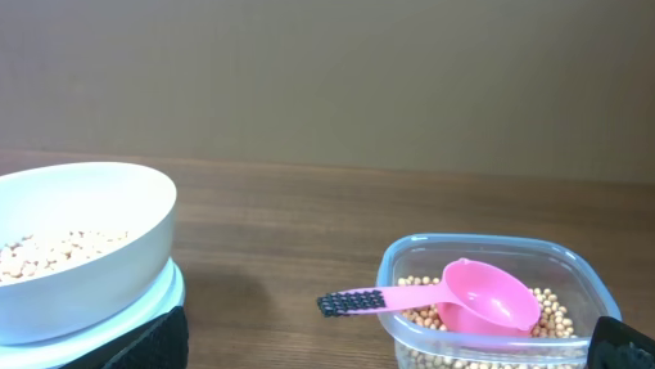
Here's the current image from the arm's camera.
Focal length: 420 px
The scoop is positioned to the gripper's right.
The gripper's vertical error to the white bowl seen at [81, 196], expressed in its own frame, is 0.087 meters down.
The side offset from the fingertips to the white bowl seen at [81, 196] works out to 0.269 meters left.
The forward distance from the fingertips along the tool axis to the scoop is 0.184 meters.
